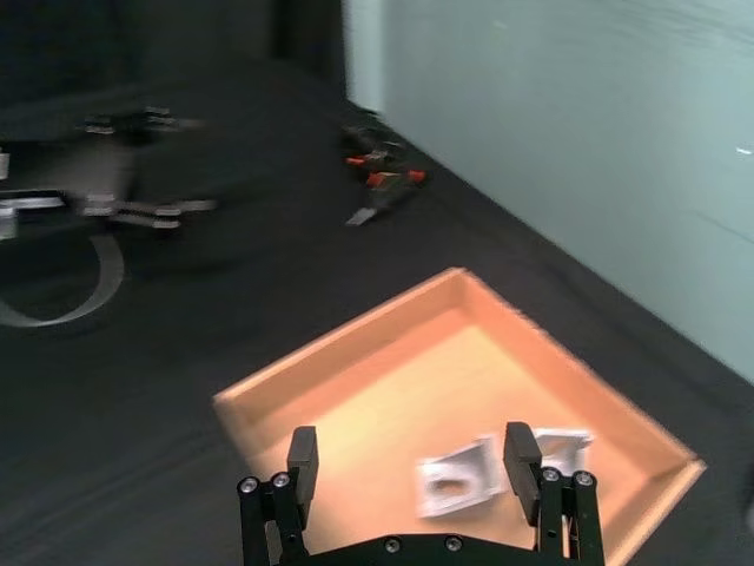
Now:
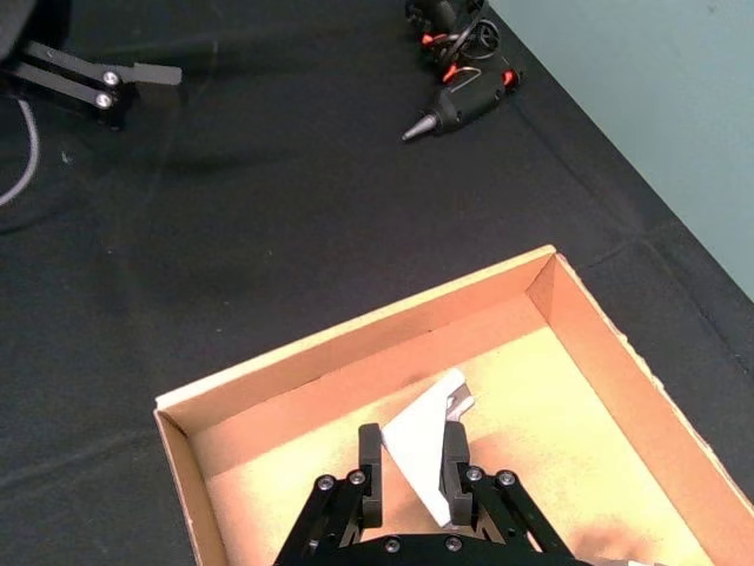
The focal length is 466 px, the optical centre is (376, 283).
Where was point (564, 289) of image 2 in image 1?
[471, 295]
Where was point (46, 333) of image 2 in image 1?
[134, 385]
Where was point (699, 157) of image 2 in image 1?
[586, 206]
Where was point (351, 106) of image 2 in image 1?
[314, 213]
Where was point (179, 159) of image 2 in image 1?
[203, 265]
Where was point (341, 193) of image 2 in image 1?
[316, 268]
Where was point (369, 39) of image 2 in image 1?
[319, 168]
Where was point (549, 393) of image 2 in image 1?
[478, 365]
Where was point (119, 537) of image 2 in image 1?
[206, 496]
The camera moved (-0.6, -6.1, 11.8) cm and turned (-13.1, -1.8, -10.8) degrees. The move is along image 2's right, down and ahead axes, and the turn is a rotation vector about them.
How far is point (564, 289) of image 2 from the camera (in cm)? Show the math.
In image 1: (471, 295)
Lens distortion: small
With the camera's turn undone = (471, 295) rotated by (13.1, 1.8, 10.8) degrees = (494, 207)
Disparity in y = 207 - 289 = -82 px
Pixels from centre = 207 - 283 = -76 px
Depth = (focal length * move down - pixels from centre * move ahead) / disparity = (466 * (-6.1) - (-76) * 11.8) / (-82) = (-2842.6 - (-896.8)) / (-82) = -1945.8 / (-82) = 23.7 cm
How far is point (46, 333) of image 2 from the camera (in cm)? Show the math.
In image 1: (134, 385)
Lens distortion: small
With the camera's turn undone = (134, 385) rotated by (13.1, 1.8, 10.8) degrees = (151, 233)
Disparity in x = 151 - 46 = 105 px
Pixels from centre = 151 - 376 = -225 px
Depth = (focal length * move right - pixels from centre * move ahead) / disparity = (466 * (-0.6) - (-225) * 11.8) / 105 = (-279.6 - (-2655)) / 105 = 2375.4 / 105 = 22.6 cm
